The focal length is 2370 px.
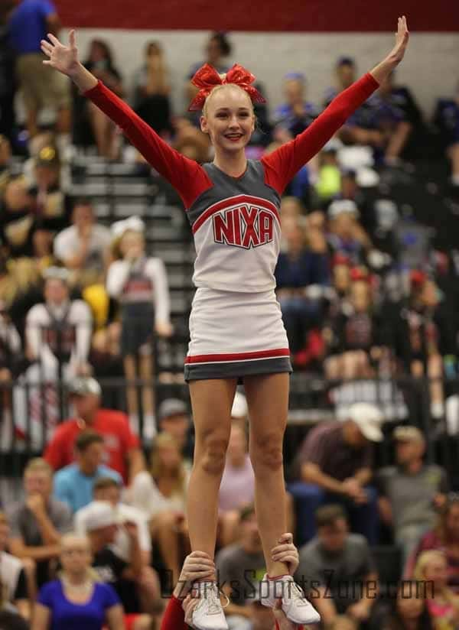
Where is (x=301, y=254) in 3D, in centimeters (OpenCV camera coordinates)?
(57, -48, 1879)

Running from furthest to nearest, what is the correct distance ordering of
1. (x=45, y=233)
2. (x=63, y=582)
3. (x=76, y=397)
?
(x=45, y=233), (x=76, y=397), (x=63, y=582)

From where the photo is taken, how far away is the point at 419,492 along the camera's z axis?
52.1 feet

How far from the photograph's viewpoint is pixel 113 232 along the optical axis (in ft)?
63.2

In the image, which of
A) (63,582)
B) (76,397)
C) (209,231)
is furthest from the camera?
(76,397)

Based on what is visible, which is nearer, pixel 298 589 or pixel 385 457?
pixel 298 589

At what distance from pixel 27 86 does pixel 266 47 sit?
278 centimetres

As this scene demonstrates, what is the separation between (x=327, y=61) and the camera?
20.8 metres

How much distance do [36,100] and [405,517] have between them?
6607mm

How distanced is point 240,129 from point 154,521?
6.14 meters

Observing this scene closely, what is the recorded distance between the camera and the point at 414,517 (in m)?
15.7

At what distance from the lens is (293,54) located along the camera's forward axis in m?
18.6

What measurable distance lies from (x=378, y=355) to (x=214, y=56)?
3.58 m

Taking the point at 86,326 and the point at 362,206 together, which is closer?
the point at 86,326

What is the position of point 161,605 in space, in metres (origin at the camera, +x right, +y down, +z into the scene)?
(-0.39, 1.68, 13.70)

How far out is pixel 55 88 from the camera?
21.1 metres

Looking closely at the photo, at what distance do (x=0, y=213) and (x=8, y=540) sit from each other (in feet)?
20.1

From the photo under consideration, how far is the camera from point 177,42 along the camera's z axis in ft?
70.7

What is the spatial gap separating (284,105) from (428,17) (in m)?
11.7

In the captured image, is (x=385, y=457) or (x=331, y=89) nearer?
(x=385, y=457)

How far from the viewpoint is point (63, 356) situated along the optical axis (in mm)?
16631

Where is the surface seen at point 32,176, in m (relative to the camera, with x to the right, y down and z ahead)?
(-1.72, -1.20, 20.69)

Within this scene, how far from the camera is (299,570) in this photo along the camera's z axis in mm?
14029
